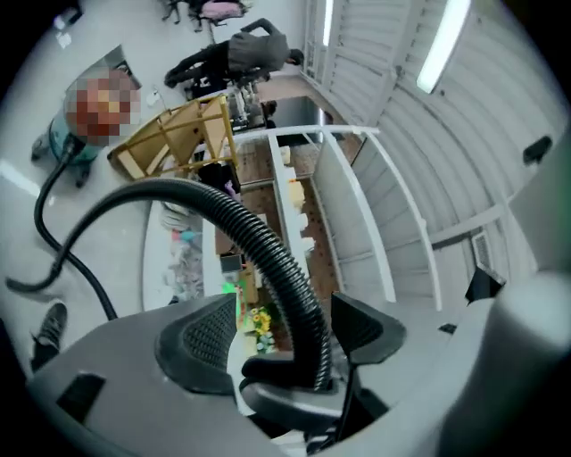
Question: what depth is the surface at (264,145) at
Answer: 1.728 m.

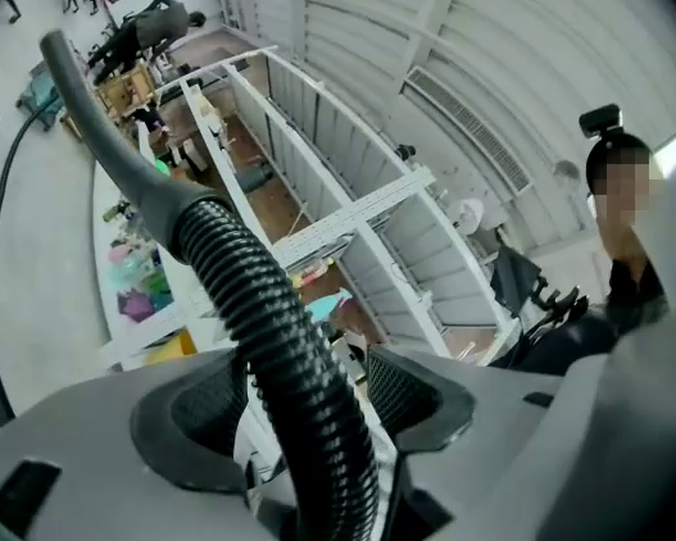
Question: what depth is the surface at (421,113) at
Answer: 1.278 m.

